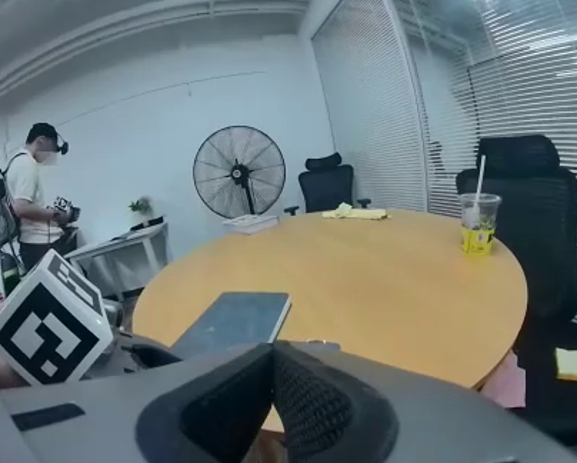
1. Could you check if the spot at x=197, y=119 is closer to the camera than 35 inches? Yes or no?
no
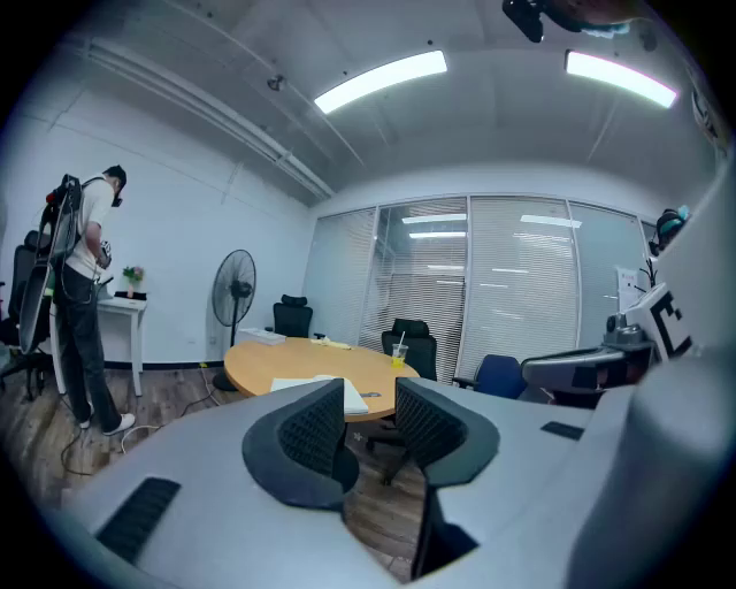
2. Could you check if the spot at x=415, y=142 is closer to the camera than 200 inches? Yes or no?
yes
